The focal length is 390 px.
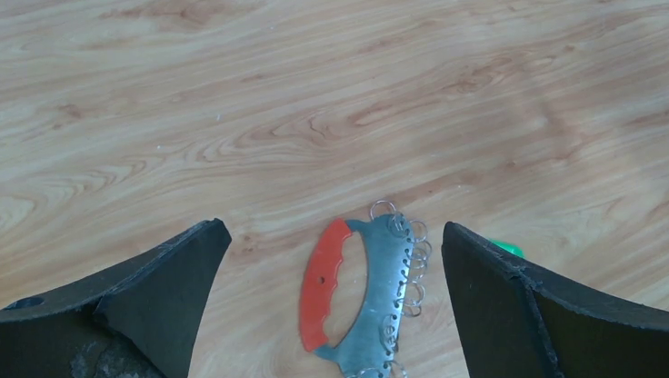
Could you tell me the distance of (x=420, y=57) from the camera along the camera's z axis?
44.1 cm

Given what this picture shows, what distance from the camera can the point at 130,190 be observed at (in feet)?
1.196

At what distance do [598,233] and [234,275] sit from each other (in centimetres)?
35.2

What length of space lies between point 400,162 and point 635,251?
24.6cm

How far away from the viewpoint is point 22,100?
386mm

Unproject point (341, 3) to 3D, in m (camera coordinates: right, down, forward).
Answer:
(0.008, -0.219, 0.458)

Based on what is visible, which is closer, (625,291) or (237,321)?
(237,321)

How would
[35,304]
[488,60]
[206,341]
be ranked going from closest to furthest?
[35,304] → [206,341] → [488,60]

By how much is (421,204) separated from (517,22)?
0.270 metres

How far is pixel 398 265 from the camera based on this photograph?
14.07 inches

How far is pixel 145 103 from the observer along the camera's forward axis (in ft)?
1.297

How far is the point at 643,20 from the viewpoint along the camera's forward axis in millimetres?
486

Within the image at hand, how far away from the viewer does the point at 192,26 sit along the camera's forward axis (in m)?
0.431

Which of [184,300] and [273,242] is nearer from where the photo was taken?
[184,300]

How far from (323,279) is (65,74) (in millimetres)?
337

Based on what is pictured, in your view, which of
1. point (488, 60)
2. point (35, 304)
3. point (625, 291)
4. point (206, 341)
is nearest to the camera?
point (35, 304)

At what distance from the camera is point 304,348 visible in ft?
1.083

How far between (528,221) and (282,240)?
0.240m

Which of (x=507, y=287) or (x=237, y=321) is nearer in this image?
(x=507, y=287)

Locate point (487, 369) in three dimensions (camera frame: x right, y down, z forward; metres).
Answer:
(0.041, 0.049, 0.106)

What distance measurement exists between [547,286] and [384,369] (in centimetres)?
27.0

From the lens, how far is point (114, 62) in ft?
1.340

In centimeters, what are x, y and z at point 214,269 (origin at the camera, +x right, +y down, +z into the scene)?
(-4.4, 3.0, 14.5)
